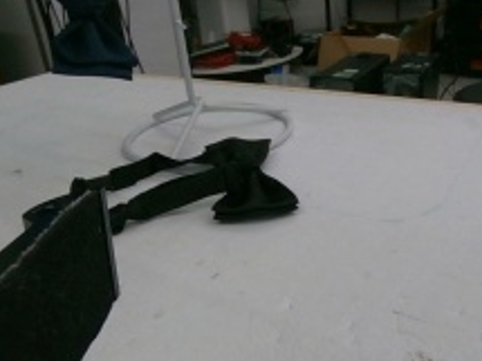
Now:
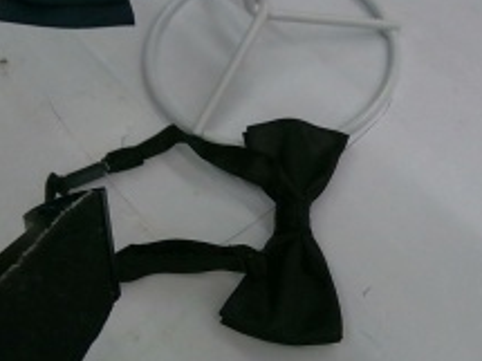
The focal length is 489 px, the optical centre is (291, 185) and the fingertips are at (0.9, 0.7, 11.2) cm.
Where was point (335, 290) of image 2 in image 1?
[286, 187]
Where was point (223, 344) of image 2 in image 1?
[219, 232]
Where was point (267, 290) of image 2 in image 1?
[241, 195]
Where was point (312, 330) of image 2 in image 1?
[275, 200]
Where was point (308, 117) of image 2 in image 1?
[242, 138]
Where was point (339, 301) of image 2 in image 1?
[291, 190]
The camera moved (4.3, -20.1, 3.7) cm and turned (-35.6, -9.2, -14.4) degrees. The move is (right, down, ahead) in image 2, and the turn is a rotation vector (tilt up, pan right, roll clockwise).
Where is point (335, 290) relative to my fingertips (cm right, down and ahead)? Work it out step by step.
In image 1: (286, 187)
Lens distortion: small
Without the rotation = (286, 187) rotated by (35.6, 9.2, 14.4) degrees = (420, -151)
Parallax in y = -151 - 290 = -441 px
Pixels from centre = -151 - 185 = -336 px
Depth = (focal length * move down - pixels from centre * move ahead) / parallax = (489 * (-20.1) - (-336) * 3.7) / (-441) = (-9828.9 - (-1243.2)) / (-441) = -8585.7 / (-441) = 19.5 cm
Right of the camera = (x - centre x) * depth / focal length = (335 - 291) * 19.5 / 489 = 1.8 cm
Down from the camera = (y - centre y) * depth / focal length = (290 - 185) * 19.5 / 489 = 4.2 cm
From the fingertips = (right, down, depth) - fingertips = (1.8, 4.2, 19.5) - (0.9, 0.7, 11.2) = (0.9, 3.5, 8.3) cm
Between the fingers? no
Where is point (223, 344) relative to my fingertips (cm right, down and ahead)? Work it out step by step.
In image 1: (219, 232)
Lens distortion: small
Without the rotation = (219, 232) rotated by (35.6, 9.2, 14.4) degrees = (327, -107)
Parallax in y = -107 - 344 = -451 px
Pixels from centre = -107 - 185 = -292 px
Depth = (focal length * move down - pixels from centre * move ahead) / parallax = (489 * (-20.1) - (-292) * 3.7) / (-451) = (-9828.9 - (-1080.4)) / (-451) = -8748.5 / (-451) = 19.4 cm
Right of the camera = (x - centre x) * depth / focal length = (223 - 291) * 19.4 / 489 = -2.7 cm
Down from the camera = (y - centre y) * depth / focal length = (344 - 185) * 19.4 / 489 = 6.3 cm
From the fingertips = (right, down, depth) - fingertips = (-2.7, 6.3, 19.4) - (0.9, 0.7, 11.2) = (-3.6, 5.6, 8.2) cm
Between the fingers? no
